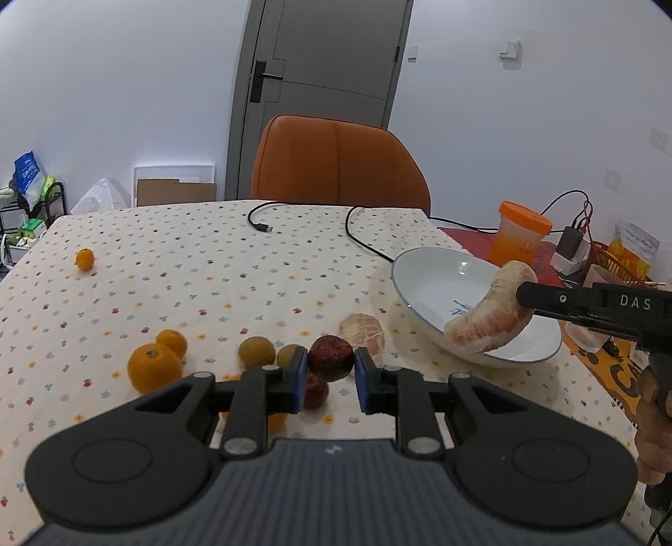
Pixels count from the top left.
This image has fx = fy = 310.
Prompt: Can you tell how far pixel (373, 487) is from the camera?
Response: 1.9 inches

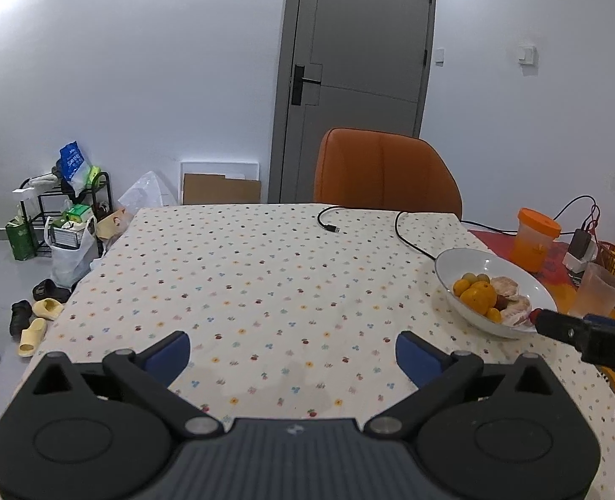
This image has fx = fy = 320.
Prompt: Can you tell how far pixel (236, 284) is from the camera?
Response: 14.6 inches

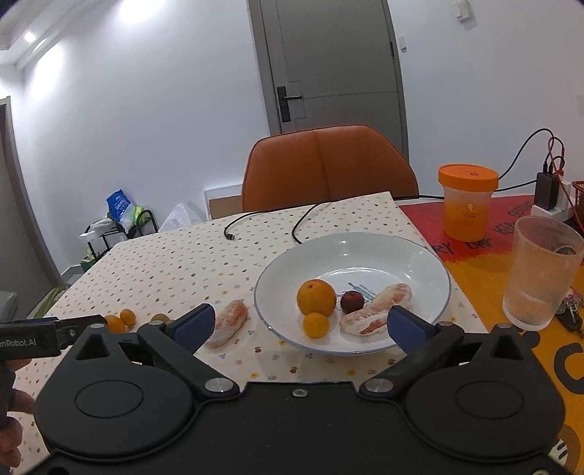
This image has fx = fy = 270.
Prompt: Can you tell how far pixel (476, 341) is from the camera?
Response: 2.8 inches

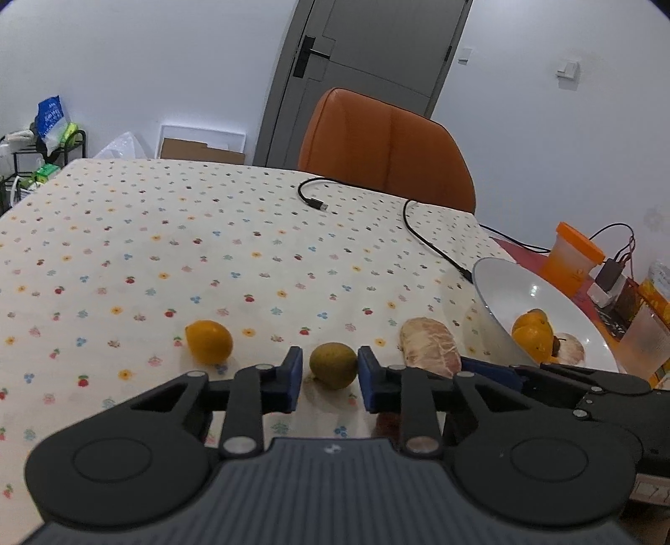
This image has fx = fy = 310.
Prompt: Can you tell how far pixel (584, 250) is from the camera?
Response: 13.8 inches

